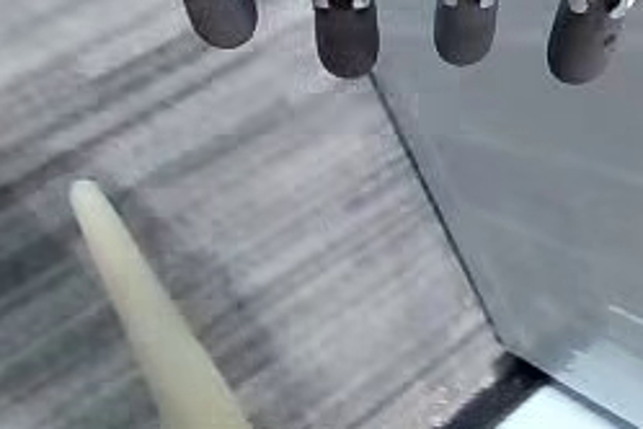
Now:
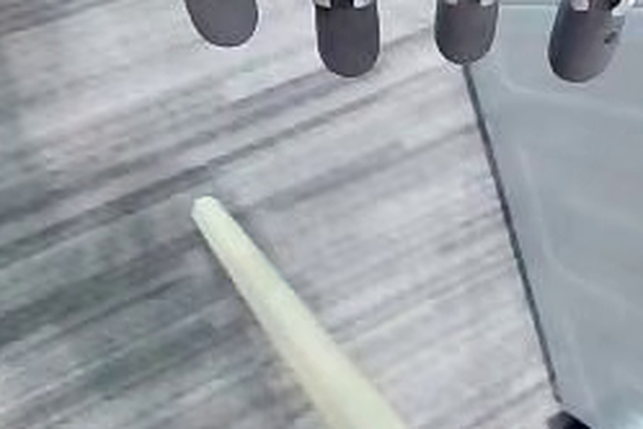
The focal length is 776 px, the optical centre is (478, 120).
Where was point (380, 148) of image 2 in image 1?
[266, 108]
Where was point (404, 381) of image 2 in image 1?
[335, 342]
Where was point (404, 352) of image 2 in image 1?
[329, 310]
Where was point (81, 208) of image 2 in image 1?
out of view
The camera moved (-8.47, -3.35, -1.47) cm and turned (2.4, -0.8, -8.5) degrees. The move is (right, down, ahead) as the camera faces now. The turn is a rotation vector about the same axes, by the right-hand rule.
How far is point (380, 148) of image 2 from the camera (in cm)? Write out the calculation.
Same point in image 1: (266, 108)
Lens distortion: small
Corrected for the turn = (266, 108) rotated by (-2.4, 0.8, 8.5) degrees = (279, 110)
Disparity in x = 279 − 380 = -101 px
Pixels from centre = 279 − 478 = -199 px
Depth = (focal length × move right − pixels from centre × move ahead) ÷ disparity = (776 × (-8.47) − (-199) × (-1.47)) ÷ (-101) = (-6572.72 − 292.53) ÷ (-101) = -6865.25 ÷ (-101) = 68.0 cm
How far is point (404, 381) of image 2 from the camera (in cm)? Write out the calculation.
Same point in image 1: (335, 342)
Lens distortion: small
Corrected for the turn = (335, 342) rotated by (-2.4, 0.8, 8.5) degrees = (311, 354)
Disparity in x = 311 − 404 = -93 px
Pixels from centre = 311 − 478 = -167 px
Depth = (focal length × move right − pixels from centre × move ahead) ÷ disparity = (776 × (-8.47) − (-167) × (-1.47)) ÷ (-93) = (-6572.72 − 245.49) ÷ (-93) = -6818.21 ÷ (-93) = 73.3 cm
